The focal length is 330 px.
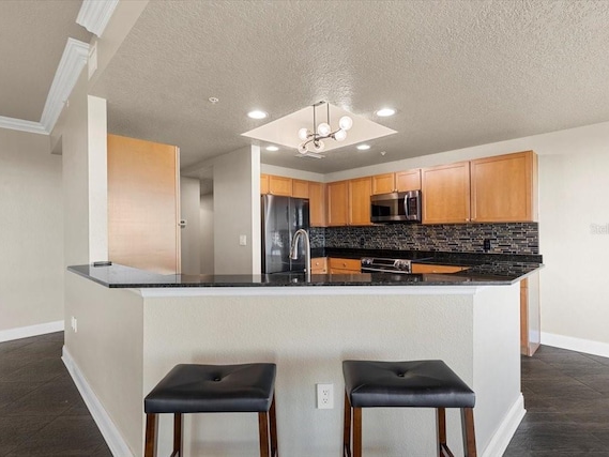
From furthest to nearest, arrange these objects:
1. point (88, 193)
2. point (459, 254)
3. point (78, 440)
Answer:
point (459, 254), point (88, 193), point (78, 440)

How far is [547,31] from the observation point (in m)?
1.66

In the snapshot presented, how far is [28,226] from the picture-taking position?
3897 mm

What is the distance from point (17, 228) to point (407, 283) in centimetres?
445

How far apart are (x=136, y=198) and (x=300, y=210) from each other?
225cm

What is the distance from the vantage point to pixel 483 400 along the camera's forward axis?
5.62 ft

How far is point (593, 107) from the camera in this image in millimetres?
2772

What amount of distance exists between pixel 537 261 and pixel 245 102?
3420 mm

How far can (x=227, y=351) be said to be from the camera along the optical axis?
1.60 m

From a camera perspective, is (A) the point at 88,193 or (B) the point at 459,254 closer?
(A) the point at 88,193

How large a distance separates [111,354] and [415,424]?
5.58 feet

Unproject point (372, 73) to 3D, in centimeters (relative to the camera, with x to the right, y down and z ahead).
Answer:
(42, -96, 206)

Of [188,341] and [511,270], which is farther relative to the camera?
[511,270]

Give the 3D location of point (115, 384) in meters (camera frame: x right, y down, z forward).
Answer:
(-1.08, 0.89, 1.88)

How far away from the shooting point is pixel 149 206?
2.67 meters

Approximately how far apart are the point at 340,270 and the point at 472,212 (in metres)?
2.07

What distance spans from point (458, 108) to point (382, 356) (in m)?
2.13

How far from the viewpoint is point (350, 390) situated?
124 cm

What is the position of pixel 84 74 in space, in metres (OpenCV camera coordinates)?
(-1.61, -1.12, 2.40)

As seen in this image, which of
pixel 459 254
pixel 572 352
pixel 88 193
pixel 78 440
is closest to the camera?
pixel 78 440

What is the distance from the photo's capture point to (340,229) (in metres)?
5.71

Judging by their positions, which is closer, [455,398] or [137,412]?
[455,398]

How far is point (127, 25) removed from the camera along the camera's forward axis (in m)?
1.62
